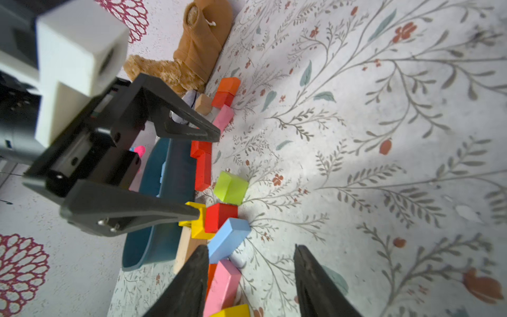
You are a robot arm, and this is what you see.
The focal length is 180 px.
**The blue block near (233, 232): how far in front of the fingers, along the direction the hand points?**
roughly 0.074m

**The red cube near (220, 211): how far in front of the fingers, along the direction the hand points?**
roughly 0.101m

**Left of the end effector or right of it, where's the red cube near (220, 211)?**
left

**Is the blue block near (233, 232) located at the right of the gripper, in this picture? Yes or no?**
no

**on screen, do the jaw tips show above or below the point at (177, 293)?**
above

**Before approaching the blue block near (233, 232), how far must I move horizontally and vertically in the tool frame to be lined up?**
0.021m to the left, then 0.068m down

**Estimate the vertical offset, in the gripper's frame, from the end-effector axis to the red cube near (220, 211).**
0.066m down

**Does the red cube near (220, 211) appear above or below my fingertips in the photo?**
above

